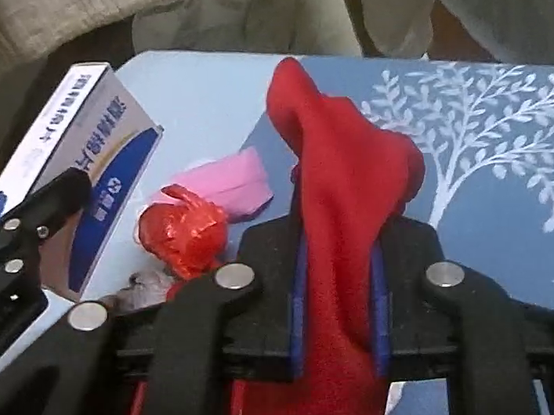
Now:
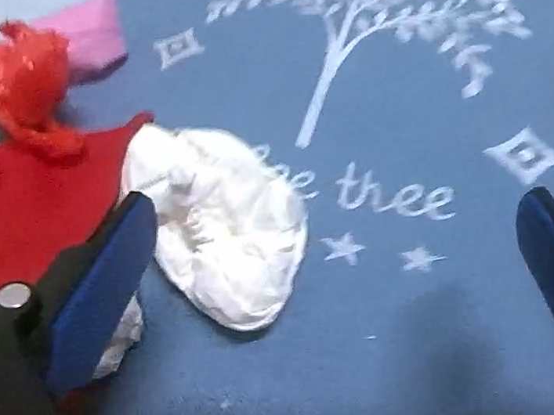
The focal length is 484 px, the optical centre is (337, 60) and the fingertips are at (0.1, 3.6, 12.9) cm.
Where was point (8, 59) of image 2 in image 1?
[177, 225]
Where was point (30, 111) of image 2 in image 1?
[199, 261]
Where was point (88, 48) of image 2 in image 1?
[239, 199]
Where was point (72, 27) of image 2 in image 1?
[224, 184]
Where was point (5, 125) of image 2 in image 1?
[180, 274]
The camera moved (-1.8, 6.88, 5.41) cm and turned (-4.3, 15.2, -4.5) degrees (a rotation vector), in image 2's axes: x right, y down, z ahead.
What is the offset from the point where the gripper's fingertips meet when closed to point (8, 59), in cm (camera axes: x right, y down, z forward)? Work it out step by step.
In image 1: (177, 225)
Lens distortion: too large to triangulate
Depth ≈ 18.6 cm
Right of the camera ≈ -15.3 cm
Down from the camera ≈ 0.0 cm
From the fingertips = (right, down, depth) - fingertips = (-15.3, 0.0, 18.6) - (0.1, 3.6, 12.9) = (-15.4, -3.6, 5.7) cm
Between the fingers? no
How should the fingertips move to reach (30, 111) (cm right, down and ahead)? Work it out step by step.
In image 1: (199, 261)
Lens distortion: too large to triangulate
Depth ≈ 18.5 cm
Right of the camera ≈ -13.8 cm
Down from the camera ≈ 2.3 cm
From the fingertips = (right, down, depth) - fingertips = (-13.8, 2.3, 18.5) - (0.1, 3.6, 12.9) = (-13.9, -1.3, 5.6) cm
Between the fingers? no
